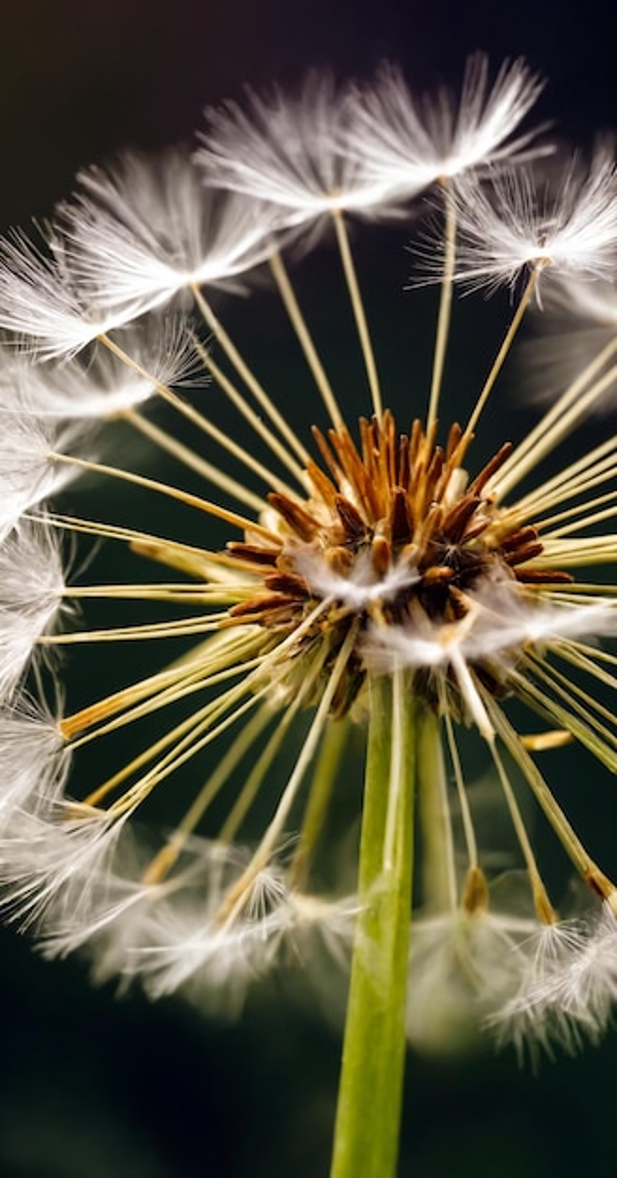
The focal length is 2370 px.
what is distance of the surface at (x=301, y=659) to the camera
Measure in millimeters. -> around 99 millimeters
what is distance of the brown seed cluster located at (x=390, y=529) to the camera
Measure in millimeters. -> around 97 millimeters
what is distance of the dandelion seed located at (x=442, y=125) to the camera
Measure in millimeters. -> around 112 millimeters
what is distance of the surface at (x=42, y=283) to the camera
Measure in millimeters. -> around 104 millimeters
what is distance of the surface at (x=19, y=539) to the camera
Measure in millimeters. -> around 101 millimeters
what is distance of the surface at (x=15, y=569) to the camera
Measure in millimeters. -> around 101 millimeters
